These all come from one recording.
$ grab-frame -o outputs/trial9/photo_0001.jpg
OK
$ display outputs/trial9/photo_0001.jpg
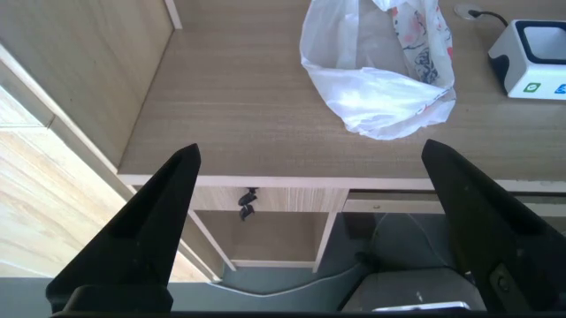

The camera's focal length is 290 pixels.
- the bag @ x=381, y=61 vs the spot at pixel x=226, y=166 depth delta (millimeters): 113
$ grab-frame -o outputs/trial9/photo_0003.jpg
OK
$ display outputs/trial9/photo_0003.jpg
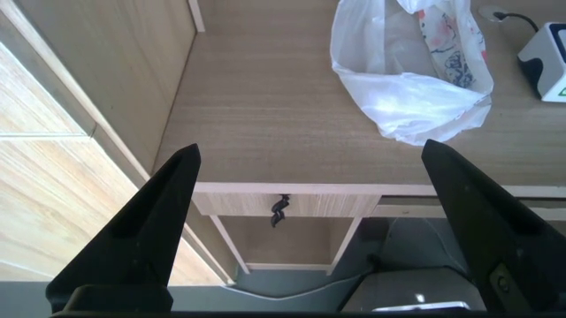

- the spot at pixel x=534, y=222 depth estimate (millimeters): 82
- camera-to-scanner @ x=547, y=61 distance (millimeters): 450
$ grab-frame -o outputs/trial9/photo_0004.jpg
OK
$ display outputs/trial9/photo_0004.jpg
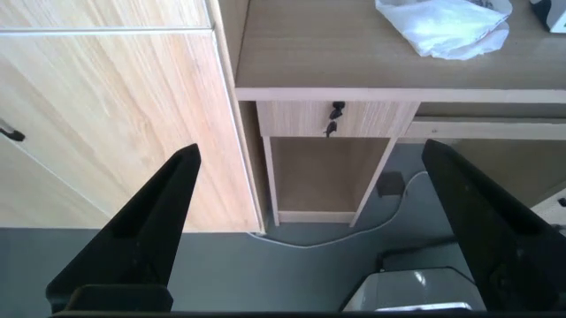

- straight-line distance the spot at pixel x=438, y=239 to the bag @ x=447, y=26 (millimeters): 838
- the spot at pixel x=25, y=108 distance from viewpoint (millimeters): 506
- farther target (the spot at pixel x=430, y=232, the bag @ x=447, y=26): spot at pixel x=430, y=232
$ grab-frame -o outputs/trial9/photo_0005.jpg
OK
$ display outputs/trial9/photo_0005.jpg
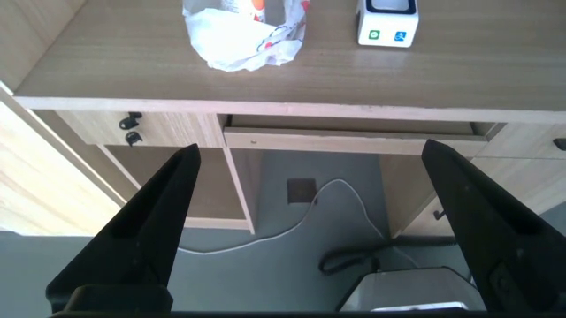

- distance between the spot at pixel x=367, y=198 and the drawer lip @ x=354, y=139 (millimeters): 660
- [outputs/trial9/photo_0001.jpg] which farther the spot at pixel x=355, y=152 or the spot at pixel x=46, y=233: spot at pixel x=46, y=233
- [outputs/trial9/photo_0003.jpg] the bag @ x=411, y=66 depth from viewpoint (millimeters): 505
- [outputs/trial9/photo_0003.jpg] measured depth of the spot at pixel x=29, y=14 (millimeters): 214
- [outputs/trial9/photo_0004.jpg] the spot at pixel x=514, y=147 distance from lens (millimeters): 948
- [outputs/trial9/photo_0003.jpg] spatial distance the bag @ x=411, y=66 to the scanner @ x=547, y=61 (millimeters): 191
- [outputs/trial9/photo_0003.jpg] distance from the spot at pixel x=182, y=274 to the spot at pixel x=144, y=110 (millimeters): 560
